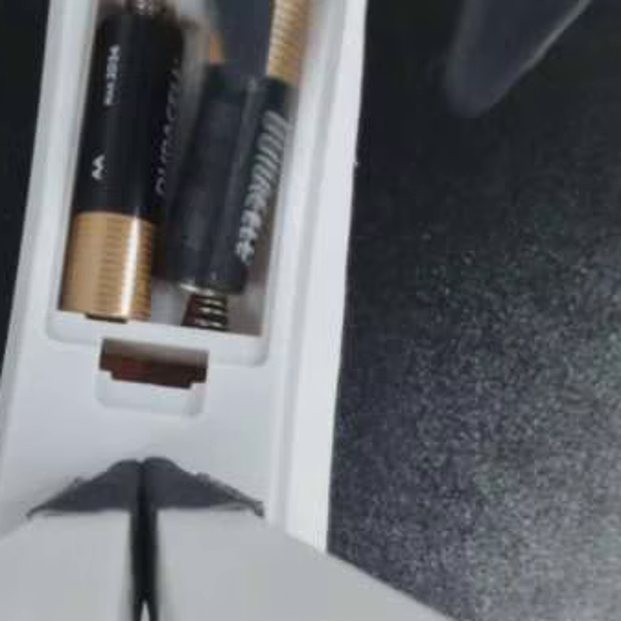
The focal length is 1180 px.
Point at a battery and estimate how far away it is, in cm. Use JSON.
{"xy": [131, 105], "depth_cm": 18.6}
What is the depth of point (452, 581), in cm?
23.1
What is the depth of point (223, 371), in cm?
19.2
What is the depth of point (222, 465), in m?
0.194
